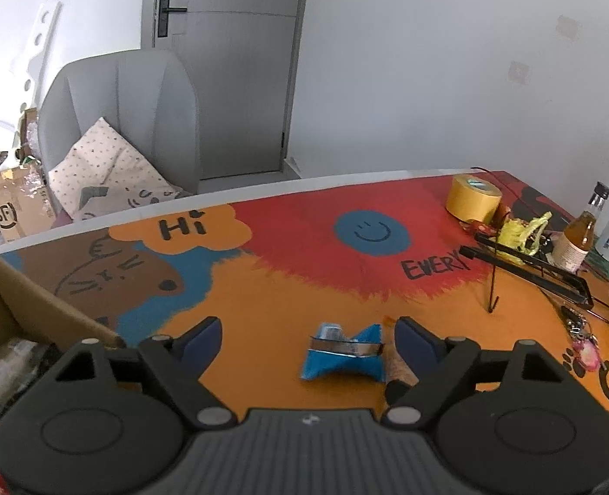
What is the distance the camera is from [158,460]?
44mm

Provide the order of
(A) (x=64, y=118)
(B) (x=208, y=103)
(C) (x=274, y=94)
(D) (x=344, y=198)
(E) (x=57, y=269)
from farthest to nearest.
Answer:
(C) (x=274, y=94), (B) (x=208, y=103), (A) (x=64, y=118), (D) (x=344, y=198), (E) (x=57, y=269)

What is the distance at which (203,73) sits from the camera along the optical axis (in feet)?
4.96

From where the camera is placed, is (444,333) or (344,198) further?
(344,198)

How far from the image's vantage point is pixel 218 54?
4.854 feet

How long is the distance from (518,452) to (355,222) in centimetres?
36.6

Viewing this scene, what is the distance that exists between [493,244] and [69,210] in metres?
0.91

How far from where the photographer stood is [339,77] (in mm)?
1355

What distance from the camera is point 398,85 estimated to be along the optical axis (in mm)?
1038

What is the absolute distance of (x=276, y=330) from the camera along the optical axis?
258 mm

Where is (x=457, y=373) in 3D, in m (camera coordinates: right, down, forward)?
(0.040, 0.034, 0.075)

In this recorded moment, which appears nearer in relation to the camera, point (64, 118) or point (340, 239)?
point (340, 239)

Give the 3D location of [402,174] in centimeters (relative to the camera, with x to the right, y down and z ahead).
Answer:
(17.4, -13.0, 54.5)

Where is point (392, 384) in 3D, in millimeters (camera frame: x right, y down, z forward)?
(64, 100, 214)

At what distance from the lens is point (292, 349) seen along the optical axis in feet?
0.81

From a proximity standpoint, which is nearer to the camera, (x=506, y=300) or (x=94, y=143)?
(x=506, y=300)

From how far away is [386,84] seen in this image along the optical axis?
109.0 cm

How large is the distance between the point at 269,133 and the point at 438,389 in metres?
2.02

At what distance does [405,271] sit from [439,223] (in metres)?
0.14

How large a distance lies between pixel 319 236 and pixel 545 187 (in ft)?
2.16

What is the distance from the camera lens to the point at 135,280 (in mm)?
278

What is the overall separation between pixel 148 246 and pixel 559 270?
20.56 inches

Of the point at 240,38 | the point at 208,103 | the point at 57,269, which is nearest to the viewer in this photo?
the point at 57,269
